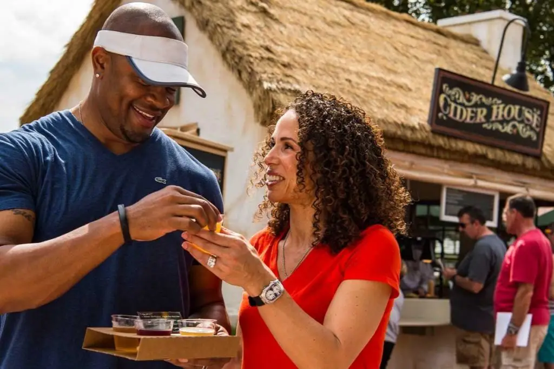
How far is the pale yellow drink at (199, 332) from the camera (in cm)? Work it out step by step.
Endpoints: (179, 331), (215, 331)
Real size ≈ 9.5 cm
Size in pixels = 215 − 179 = 36 px
Focal length ≈ 790 px
Depth = focal length × real size ÷ size in pixels = 790 × 9.5 ÷ 36 = 208.5 cm
